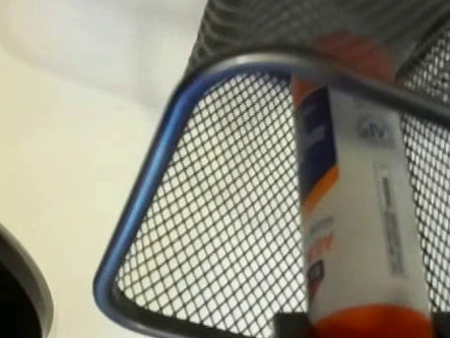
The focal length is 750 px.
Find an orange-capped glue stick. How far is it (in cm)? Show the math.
Position in the image: (369, 297)
Endpoints: (307, 276), (422, 259)
Size in pixels = √((422 − 307)² + (276 − 259)²) = 116 px
Real size ≈ 2.5 cm
Distance from the camera = focal length × real size / size in pixels = 750 × 2.5 / 116 = 16.2 cm
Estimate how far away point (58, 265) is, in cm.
36.4
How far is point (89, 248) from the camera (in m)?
0.351
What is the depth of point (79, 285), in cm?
37.7
